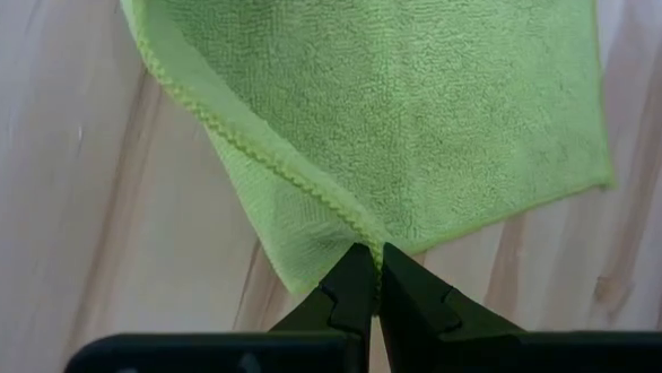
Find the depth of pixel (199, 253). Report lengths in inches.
5.7 inches
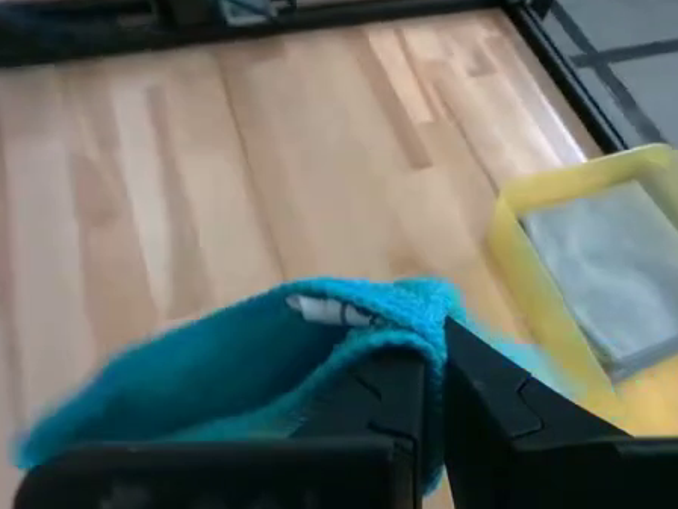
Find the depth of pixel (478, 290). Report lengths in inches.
15.9 inches
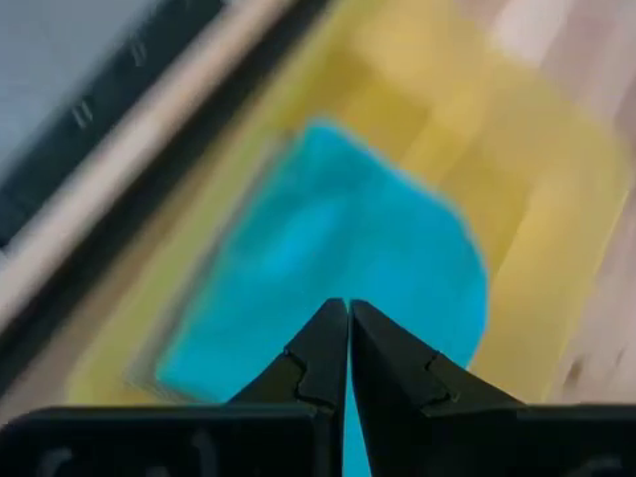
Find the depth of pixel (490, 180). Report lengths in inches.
11.5 inches
